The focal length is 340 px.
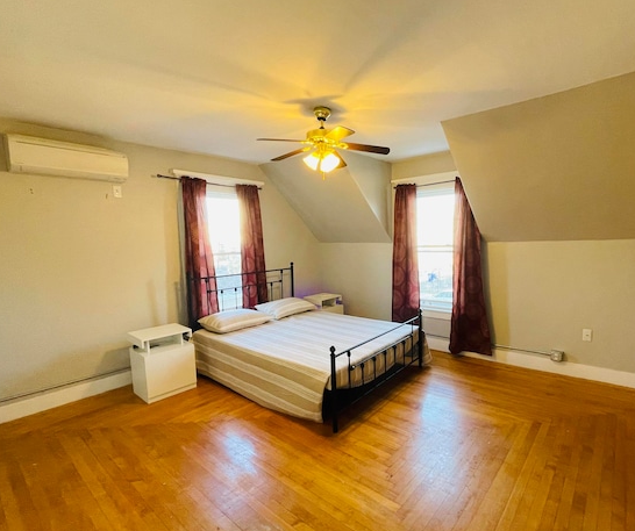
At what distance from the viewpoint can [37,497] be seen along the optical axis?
2040 mm

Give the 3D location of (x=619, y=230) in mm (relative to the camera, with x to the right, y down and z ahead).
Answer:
(2853, -321, 3197)

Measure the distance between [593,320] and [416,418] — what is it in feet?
7.17

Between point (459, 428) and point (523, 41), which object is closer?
point (523, 41)

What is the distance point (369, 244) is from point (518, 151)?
244cm

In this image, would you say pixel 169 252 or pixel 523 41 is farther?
pixel 169 252

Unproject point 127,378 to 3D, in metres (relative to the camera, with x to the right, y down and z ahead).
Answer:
(-2.04, 1.22, 3.64)

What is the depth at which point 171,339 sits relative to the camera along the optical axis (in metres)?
3.62

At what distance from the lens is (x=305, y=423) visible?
9.18 ft

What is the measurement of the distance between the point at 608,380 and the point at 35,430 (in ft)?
17.3

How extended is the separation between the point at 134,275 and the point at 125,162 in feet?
3.82

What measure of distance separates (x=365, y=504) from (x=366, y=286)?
3.52 metres

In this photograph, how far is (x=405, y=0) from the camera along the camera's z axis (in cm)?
157

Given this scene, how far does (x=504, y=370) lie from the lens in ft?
12.3

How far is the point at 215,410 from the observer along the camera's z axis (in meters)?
3.06

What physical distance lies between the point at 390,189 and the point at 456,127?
1761 millimetres

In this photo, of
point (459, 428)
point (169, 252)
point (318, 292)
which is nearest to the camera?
point (459, 428)

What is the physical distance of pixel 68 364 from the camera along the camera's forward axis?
3.27 meters

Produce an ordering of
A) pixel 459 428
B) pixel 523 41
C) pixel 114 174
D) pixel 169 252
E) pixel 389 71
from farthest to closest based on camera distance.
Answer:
pixel 169 252 → pixel 114 174 → pixel 459 428 → pixel 389 71 → pixel 523 41

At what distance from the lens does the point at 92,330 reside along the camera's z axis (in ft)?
11.2

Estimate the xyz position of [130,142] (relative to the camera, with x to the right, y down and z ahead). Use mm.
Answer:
(-1949, -1279, 3676)

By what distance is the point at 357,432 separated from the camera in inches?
104

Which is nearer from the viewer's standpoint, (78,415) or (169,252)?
(78,415)
